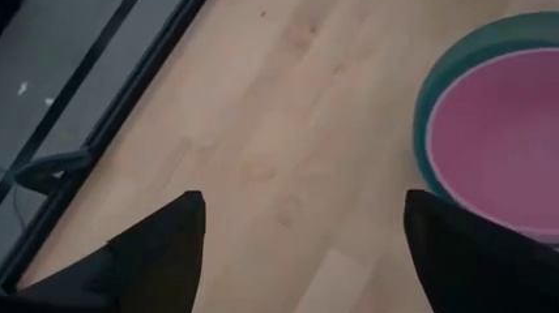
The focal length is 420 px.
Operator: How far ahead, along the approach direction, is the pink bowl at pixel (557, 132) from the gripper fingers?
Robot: About 16.6 cm.
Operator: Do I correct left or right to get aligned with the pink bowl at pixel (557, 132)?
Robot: Looks like right.
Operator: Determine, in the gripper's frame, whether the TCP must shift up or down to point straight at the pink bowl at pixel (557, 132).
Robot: Move down.
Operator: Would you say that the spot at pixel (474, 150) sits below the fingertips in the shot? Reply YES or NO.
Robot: NO.
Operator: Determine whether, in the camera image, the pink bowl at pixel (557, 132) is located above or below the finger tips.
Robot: In the camera image, the pink bowl at pixel (557, 132) is above the finger tips.
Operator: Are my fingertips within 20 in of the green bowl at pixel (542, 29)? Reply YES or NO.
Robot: YES.
